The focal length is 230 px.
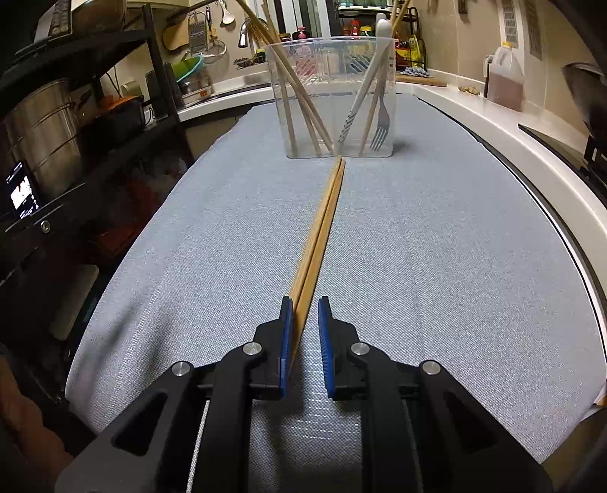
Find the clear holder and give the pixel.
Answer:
(334, 94)

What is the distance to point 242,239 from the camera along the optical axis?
0.190 m

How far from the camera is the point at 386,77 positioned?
0.201 metres

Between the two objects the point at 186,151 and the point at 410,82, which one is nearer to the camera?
the point at 410,82

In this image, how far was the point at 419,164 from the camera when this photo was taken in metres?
0.245

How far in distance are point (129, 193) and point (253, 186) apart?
1.890 ft

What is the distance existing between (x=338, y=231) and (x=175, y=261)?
0.462ft

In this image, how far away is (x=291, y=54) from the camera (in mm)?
193

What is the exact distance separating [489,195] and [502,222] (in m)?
0.046

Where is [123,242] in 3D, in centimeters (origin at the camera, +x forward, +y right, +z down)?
(53.4, -52.6, -1.6)

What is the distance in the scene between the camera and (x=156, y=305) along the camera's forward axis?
0.148 meters

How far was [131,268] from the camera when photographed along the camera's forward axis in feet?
0.596

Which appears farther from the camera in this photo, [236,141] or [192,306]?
[236,141]

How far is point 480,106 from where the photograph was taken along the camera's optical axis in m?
0.345

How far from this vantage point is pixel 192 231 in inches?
8.17

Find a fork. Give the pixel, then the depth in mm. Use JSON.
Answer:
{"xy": [380, 125], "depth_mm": 246}

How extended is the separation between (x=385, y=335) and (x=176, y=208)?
10.01 inches

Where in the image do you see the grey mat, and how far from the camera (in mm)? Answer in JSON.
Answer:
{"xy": [436, 247], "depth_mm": 156}

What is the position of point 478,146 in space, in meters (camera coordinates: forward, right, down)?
(0.272, 0.285, -0.165)

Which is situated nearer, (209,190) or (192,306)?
(192,306)
